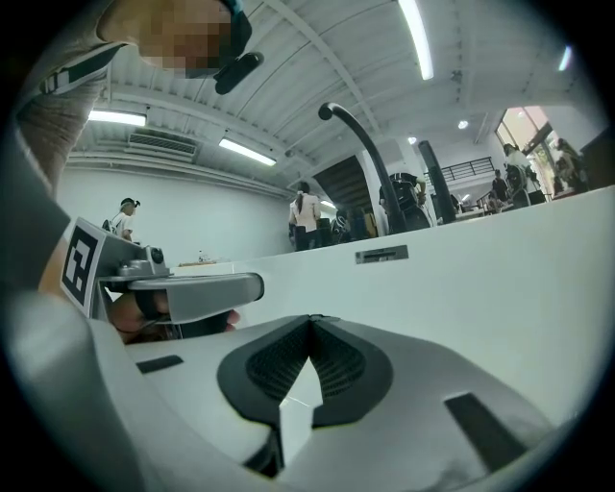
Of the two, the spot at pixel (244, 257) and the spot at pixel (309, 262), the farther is the spot at pixel (244, 257).
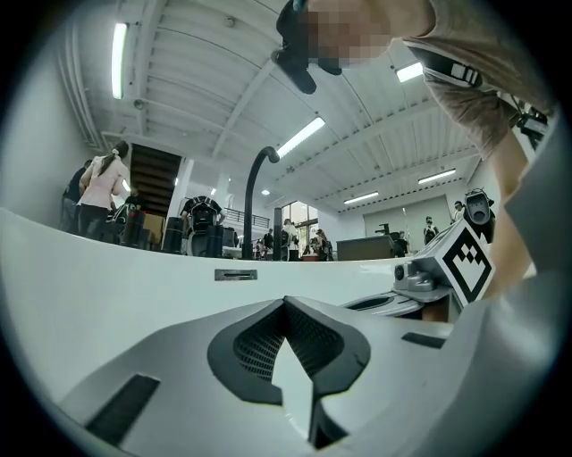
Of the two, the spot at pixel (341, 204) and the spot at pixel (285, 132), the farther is the spot at pixel (341, 204).
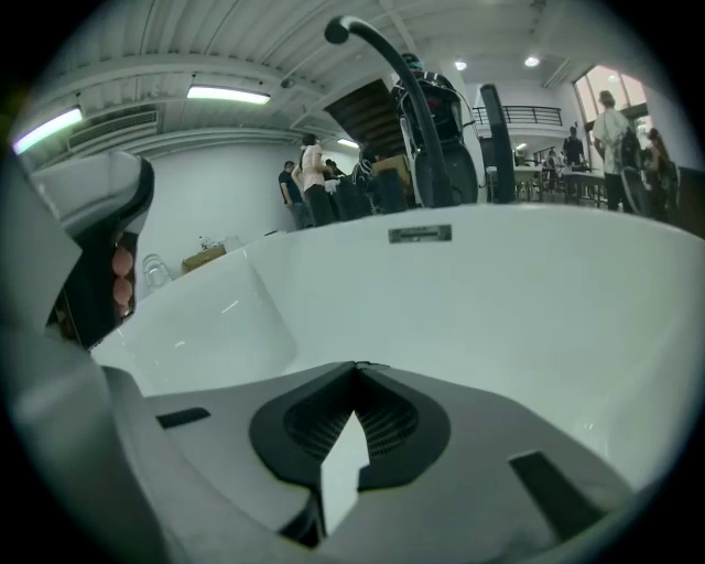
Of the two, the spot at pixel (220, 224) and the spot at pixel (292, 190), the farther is the spot at pixel (292, 190).
